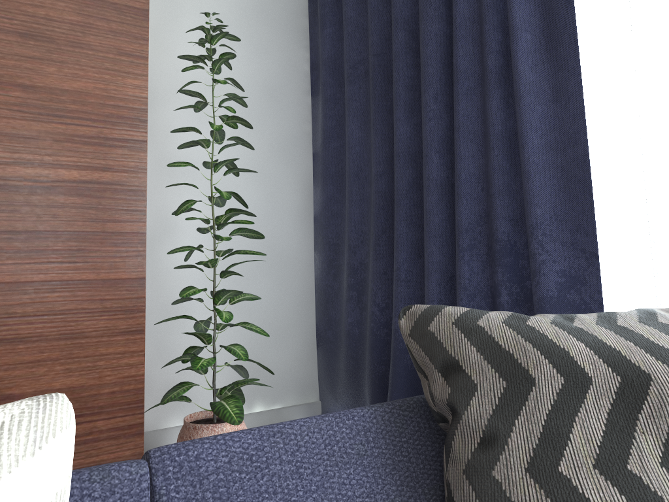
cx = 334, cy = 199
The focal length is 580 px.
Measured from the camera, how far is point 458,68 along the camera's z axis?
2.19m

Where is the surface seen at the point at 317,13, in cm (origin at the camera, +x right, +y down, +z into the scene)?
(-10, -103, 319)

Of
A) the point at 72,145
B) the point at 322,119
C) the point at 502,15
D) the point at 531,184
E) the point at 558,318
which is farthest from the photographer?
the point at 322,119

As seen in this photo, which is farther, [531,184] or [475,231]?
[475,231]

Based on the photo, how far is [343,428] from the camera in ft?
2.64

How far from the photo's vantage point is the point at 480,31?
2170 mm

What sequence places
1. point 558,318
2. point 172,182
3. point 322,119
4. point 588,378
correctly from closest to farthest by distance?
point 588,378, point 558,318, point 172,182, point 322,119

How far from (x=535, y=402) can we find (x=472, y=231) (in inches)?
55.1

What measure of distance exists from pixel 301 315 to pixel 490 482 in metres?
2.32

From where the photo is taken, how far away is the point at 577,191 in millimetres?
1816

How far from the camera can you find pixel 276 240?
296 cm

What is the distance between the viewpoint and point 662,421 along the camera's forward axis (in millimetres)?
737

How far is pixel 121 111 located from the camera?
157 cm

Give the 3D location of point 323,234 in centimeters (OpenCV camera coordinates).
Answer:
(-6, 18, 299)

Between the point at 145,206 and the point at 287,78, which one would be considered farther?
the point at 287,78

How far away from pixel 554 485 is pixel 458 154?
157 cm

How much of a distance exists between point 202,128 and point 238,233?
773 mm

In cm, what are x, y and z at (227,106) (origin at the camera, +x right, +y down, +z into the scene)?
(-42, -36, 224)

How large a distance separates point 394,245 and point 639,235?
38.8 inches

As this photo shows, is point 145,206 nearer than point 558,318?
No

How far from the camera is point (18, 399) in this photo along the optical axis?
4.51 ft

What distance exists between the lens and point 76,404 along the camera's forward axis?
1.44 meters

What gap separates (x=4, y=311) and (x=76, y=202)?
0.31 meters
